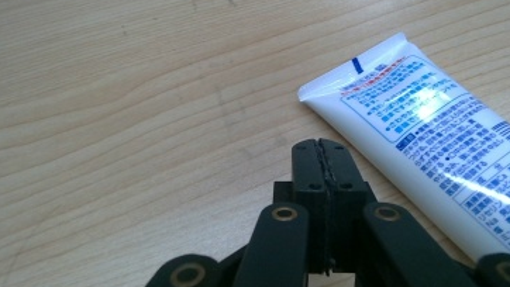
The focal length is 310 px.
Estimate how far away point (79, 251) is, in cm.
12.3
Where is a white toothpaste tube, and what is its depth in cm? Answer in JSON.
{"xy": [492, 189], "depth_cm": 9.4}
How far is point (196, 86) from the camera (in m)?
0.153
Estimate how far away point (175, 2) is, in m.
0.181
